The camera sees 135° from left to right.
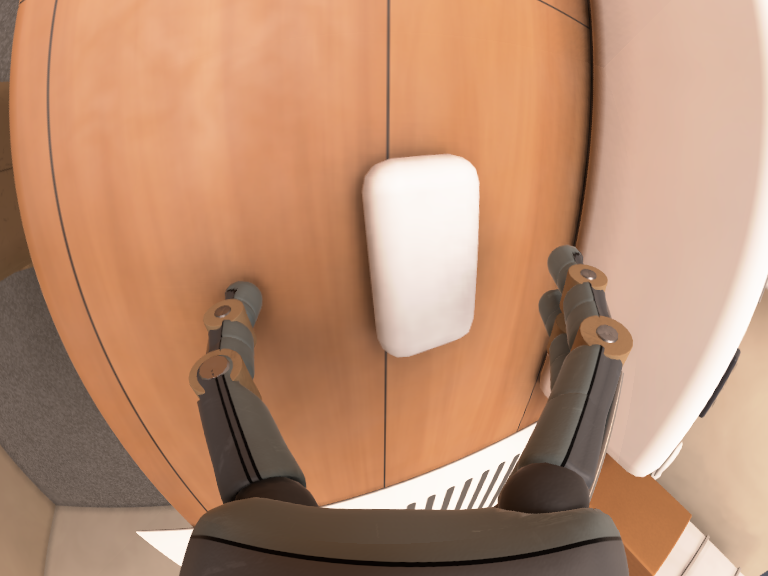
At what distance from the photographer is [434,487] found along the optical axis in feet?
0.85

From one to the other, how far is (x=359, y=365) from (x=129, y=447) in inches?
5.84

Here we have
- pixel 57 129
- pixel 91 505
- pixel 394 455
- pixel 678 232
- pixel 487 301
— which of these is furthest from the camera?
pixel 91 505

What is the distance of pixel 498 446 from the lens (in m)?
0.27

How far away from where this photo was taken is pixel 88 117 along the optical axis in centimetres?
7.3

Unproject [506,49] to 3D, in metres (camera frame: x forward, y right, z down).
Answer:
(0.123, 0.060, -0.118)

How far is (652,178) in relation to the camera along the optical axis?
12.4cm

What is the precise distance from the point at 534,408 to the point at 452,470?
9.7 cm

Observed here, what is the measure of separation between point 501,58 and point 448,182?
0.263ft

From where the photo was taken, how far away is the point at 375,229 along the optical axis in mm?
119

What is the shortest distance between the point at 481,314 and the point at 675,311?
4.55 inches

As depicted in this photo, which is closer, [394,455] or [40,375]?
[394,455]

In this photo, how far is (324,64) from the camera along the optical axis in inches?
4.00

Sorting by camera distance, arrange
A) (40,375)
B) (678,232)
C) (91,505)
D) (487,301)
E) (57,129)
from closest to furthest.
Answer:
(57,129)
(678,232)
(487,301)
(40,375)
(91,505)

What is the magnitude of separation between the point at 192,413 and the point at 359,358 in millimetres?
94

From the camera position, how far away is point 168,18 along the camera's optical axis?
0.07 metres

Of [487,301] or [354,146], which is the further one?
[487,301]

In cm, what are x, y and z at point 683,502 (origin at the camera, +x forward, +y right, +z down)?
(68.6, 118.2, 84.7)

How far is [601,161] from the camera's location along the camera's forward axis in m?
0.15

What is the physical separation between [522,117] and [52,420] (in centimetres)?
159.0

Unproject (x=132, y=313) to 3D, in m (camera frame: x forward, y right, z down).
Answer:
(0.110, -0.107, 0.011)

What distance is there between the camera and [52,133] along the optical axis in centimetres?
6.7

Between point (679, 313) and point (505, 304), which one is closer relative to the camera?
point (679, 313)
